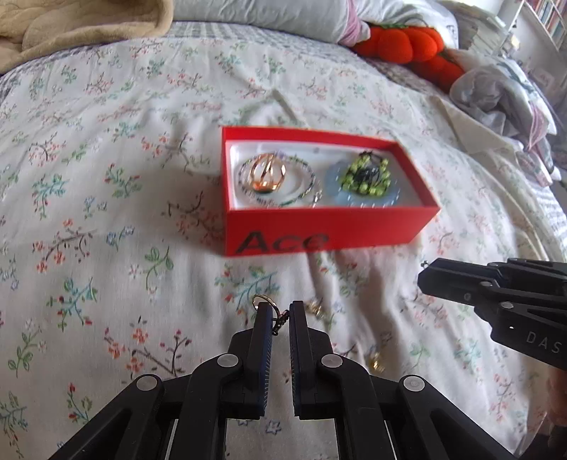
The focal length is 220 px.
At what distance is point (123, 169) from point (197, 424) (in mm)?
237

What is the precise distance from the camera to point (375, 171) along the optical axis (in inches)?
8.65

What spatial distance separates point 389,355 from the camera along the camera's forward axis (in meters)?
0.175

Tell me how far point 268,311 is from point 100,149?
251 millimetres

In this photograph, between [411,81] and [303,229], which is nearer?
[303,229]

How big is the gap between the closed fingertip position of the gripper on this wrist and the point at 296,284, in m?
0.069

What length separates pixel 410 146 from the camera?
14.57 inches

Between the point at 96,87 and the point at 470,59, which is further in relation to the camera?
the point at 470,59

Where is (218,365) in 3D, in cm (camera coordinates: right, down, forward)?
(-2.2, 4.2, 7.6)

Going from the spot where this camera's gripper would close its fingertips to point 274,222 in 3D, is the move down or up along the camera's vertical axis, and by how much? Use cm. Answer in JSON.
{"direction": "up", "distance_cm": 4.5}

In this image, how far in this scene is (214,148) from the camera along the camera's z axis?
0.845 feet

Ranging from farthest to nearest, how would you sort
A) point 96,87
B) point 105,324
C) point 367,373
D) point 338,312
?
point 96,87
point 338,312
point 105,324
point 367,373

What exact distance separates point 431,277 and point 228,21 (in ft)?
2.605

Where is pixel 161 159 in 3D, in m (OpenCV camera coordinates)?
(-0.122, -0.078, 0.229)

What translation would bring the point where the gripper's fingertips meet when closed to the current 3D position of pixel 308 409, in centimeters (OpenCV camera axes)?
(0.8, 1.7, -6.5)

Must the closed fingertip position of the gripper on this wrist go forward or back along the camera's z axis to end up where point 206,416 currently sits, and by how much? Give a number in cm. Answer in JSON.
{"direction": "back", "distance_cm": 7.6}

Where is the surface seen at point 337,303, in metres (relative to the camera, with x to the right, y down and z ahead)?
(0.042, 0.051, 0.199)

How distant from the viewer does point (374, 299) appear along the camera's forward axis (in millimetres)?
204

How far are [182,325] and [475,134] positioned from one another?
0.677 meters

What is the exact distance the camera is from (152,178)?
8.37 inches

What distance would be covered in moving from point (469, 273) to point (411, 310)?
0.076 m

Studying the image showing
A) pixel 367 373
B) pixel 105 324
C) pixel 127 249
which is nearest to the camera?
pixel 367 373

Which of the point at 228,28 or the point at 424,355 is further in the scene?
the point at 228,28

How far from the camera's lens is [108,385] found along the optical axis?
0.374ft

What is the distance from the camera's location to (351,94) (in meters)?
0.444

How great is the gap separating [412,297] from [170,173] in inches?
9.88

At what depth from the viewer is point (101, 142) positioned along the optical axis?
0.220 m
